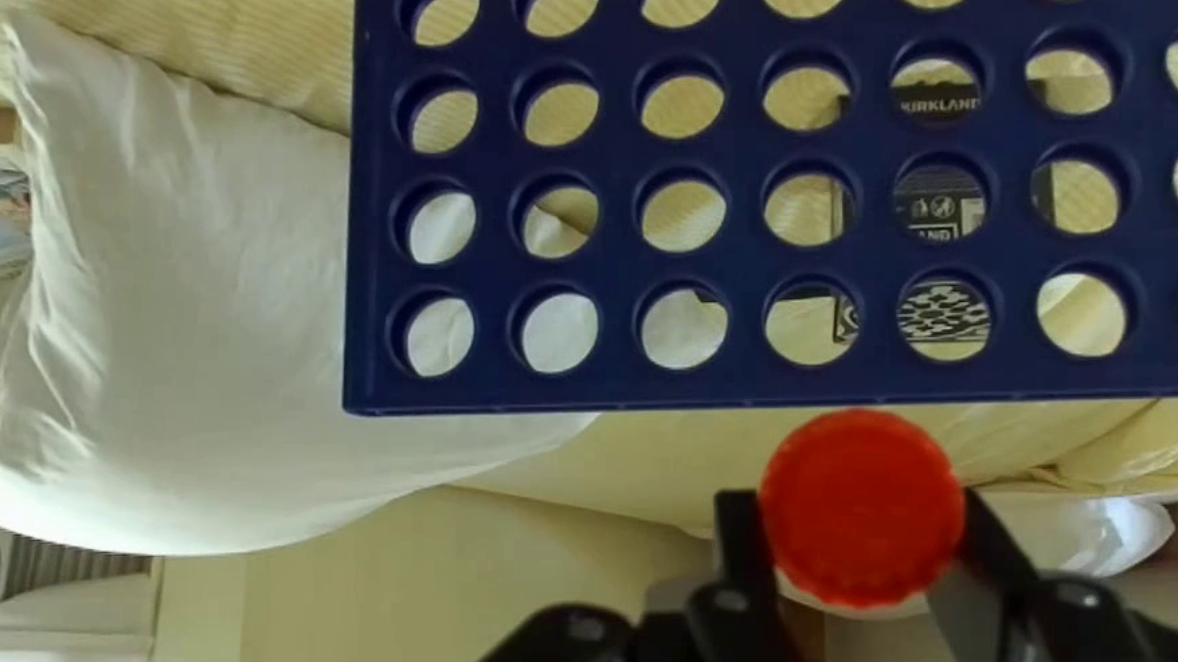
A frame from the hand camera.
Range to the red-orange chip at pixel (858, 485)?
The red-orange chip at pixel (858, 485) sits about 0.152 meters away.

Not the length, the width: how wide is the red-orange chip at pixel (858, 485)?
0.031 meters or so.

